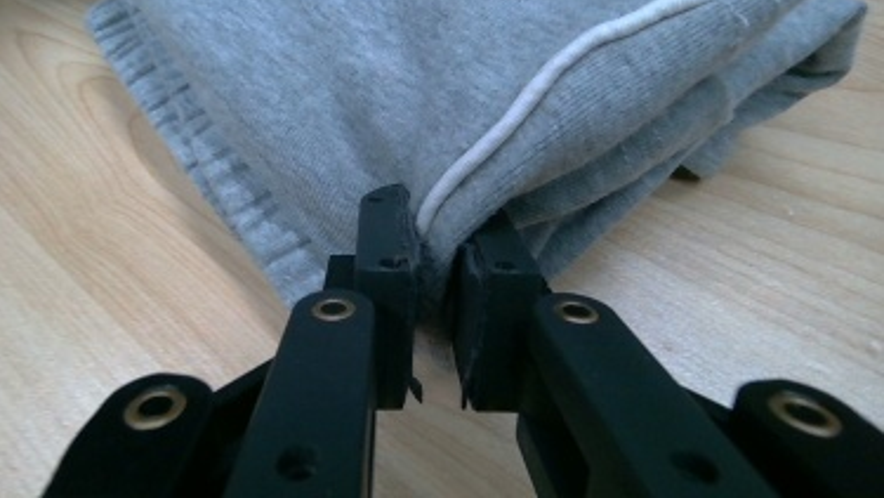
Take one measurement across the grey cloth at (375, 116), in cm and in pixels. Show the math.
True size ≈ 17.6 cm
Opposite edges: (149, 116), (767, 116)
Size in pixels = 767 - 149 = 618 px
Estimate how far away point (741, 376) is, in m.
0.108
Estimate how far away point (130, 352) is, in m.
0.126
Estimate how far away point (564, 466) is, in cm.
6.5
